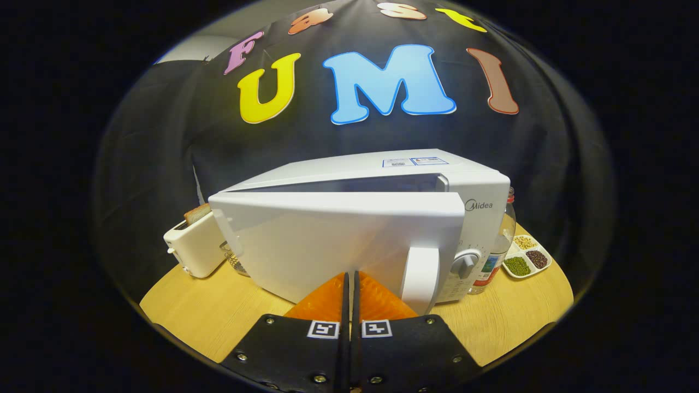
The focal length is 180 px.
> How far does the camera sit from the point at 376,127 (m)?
The camera is 0.457 m from the point at 376,127.
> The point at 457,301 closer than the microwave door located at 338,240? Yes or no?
No.
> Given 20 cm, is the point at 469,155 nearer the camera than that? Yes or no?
No.
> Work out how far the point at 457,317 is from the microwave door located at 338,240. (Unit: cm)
25.1 cm or so.
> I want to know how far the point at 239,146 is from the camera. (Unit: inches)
Somewhere near 22.2 in.
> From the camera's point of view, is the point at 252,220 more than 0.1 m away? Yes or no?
Yes.
